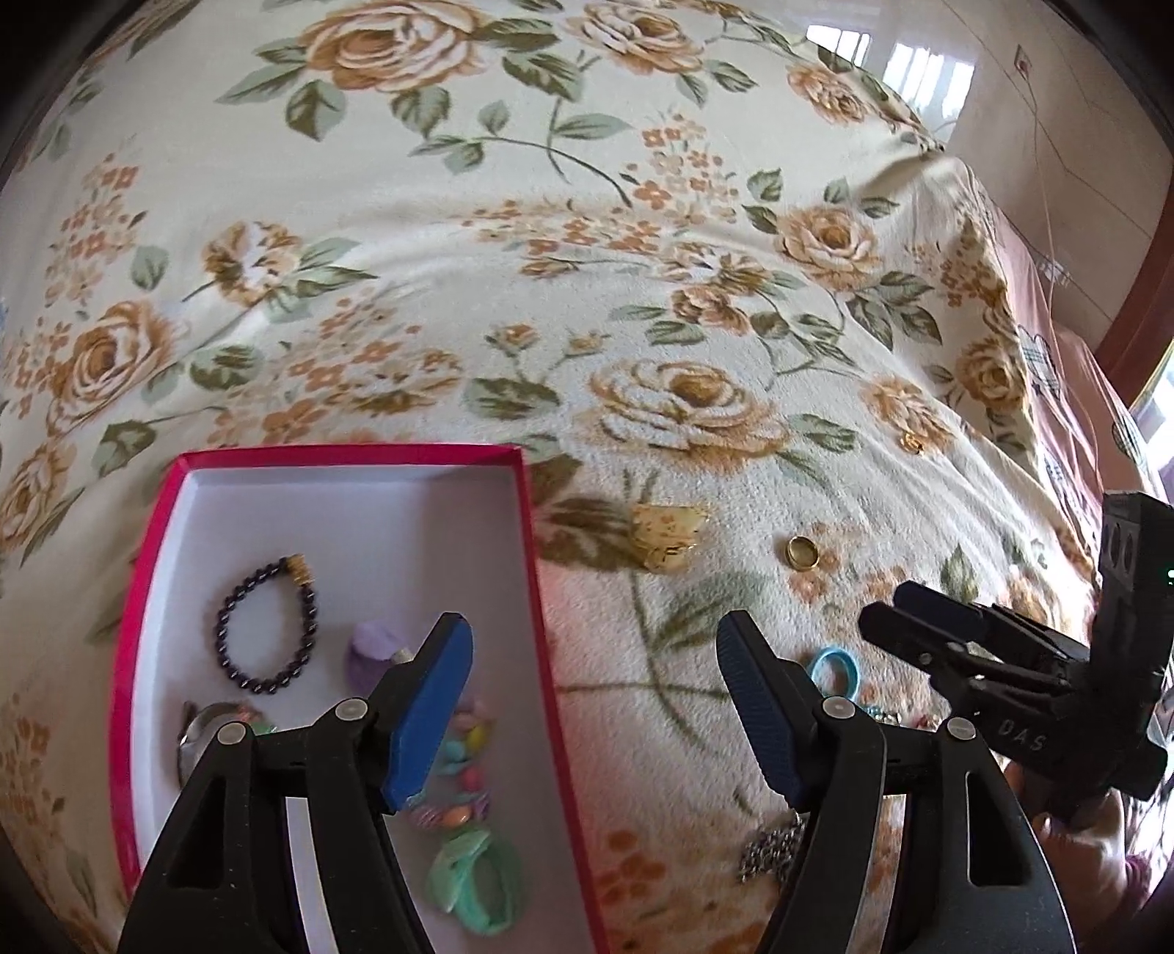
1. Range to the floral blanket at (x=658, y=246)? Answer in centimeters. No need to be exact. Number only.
43
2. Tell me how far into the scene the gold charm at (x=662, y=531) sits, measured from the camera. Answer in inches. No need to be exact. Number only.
9
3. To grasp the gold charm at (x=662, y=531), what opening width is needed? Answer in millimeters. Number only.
34
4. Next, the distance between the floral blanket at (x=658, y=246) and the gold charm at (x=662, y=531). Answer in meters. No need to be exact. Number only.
0.36
